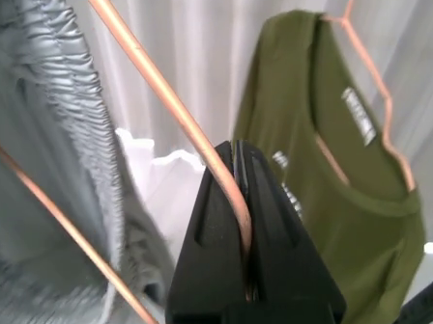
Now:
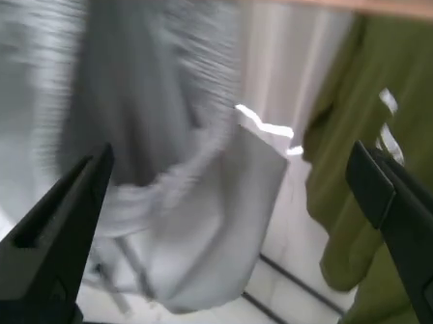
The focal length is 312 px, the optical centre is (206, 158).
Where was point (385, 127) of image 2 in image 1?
[283, 182]
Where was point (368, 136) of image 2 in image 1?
[277, 188]
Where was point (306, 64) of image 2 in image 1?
[229, 110]
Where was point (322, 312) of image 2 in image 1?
out of view
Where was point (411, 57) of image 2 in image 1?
[292, 126]
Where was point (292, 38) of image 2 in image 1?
[213, 89]
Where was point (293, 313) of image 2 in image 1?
out of view
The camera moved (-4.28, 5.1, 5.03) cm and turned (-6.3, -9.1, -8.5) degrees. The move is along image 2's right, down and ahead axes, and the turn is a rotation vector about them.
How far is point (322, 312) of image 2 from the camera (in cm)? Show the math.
In image 1: out of view, so can't triangulate
Depth by eye ~ 96.9 cm
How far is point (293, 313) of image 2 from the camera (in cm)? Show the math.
In image 1: out of view, so can't triangulate
Depth by eye ~ 96.9 cm
